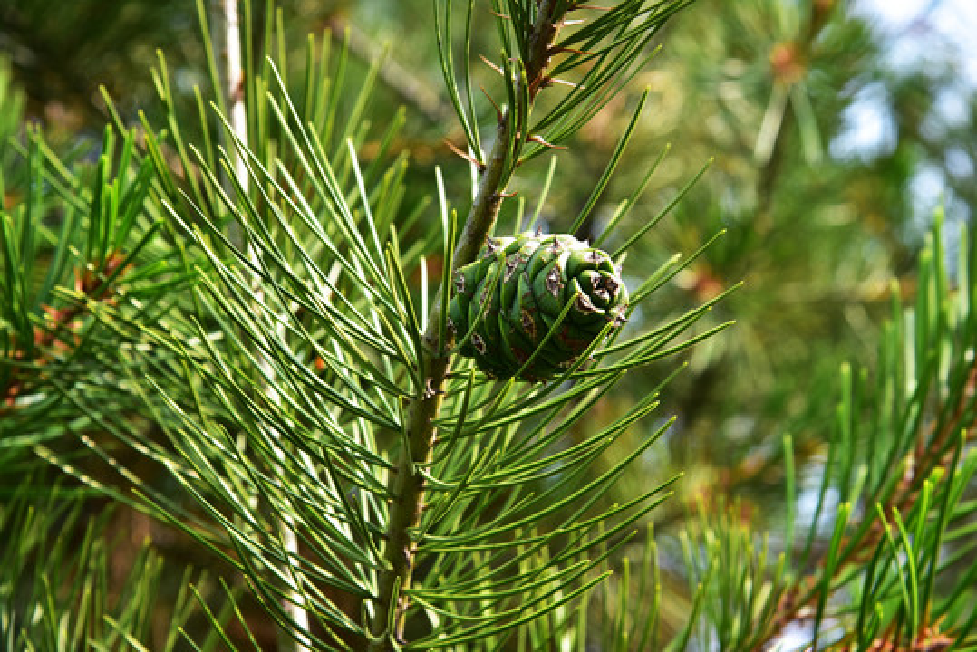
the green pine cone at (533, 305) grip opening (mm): 49
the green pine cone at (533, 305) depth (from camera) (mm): 505
